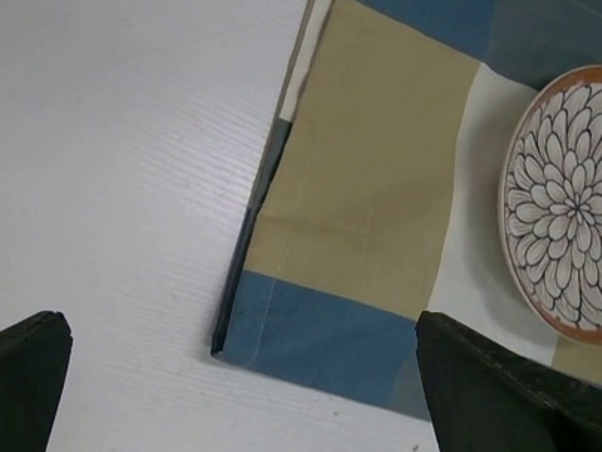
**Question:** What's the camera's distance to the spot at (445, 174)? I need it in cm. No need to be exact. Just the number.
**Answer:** 42

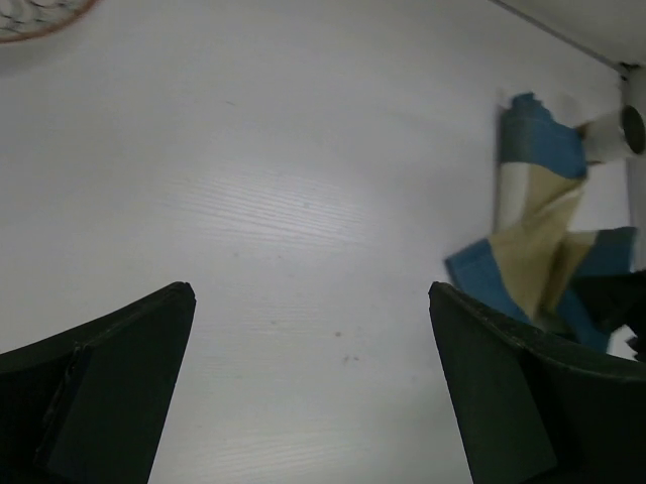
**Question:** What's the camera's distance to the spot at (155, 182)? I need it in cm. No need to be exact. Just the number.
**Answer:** 34

